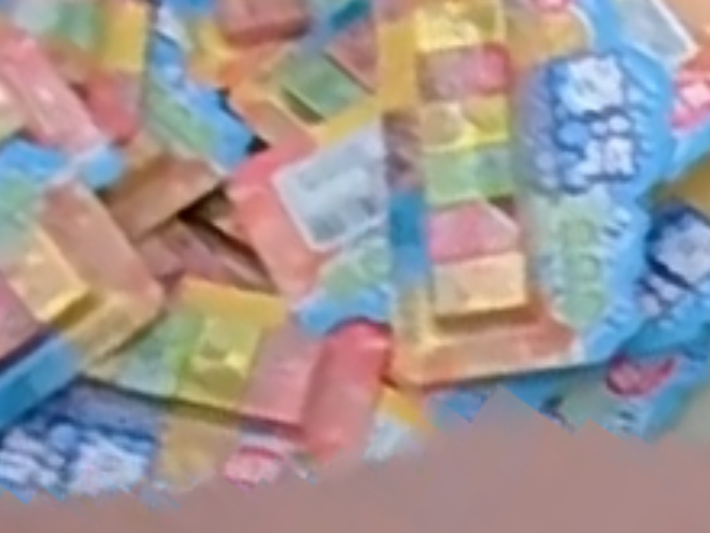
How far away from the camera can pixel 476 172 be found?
50.6 centimetres

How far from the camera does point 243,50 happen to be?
56.5cm

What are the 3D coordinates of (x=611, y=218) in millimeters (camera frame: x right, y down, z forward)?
(69, -13, 497)

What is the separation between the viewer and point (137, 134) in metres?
0.541

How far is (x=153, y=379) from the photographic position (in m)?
0.491

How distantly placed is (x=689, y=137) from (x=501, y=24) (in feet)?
0.209

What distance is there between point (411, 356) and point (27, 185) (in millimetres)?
114

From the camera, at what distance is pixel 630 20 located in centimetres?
52.6

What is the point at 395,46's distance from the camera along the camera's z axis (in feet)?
1.746

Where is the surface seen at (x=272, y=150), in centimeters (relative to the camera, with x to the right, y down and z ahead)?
(-2.3, -3.3, 53.4)

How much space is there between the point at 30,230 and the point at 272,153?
7.4 centimetres

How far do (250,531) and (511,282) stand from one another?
0.772 feet

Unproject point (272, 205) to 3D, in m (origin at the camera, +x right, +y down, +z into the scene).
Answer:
(-0.023, -0.017, 0.521)

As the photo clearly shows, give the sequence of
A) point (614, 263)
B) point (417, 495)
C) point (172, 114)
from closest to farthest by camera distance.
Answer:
point (417, 495) → point (614, 263) → point (172, 114)

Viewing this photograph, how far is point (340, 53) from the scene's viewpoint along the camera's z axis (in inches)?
21.81

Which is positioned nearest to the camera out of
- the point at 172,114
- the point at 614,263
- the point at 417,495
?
the point at 417,495

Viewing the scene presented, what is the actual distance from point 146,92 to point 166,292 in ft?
0.254

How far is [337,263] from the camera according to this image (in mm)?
507

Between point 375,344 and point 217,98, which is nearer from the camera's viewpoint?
point 375,344

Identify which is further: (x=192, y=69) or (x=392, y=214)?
(x=192, y=69)

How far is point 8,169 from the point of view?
50.9 centimetres

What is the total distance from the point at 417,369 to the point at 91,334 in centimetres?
8.7
